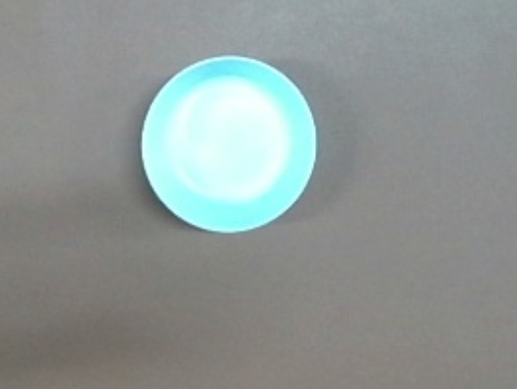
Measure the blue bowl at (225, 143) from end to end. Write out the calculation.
True size ≈ 12.4 cm
Edge pixels: (228, 56), (228, 232)
Size in pixels = 232 - 56 = 176 px
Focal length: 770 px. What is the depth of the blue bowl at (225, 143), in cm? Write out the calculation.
Depth = focal length * true size / size in pixels = 770 * 12.4 / 176 = 54.2 cm
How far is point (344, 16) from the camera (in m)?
0.537
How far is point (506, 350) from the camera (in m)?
0.595
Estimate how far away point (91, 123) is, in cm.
56.8
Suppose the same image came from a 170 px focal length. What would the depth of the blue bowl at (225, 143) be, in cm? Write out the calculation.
Depth = focal length * true size / size in pixels = 170 * 12.4 / 176 = 12.0 cm
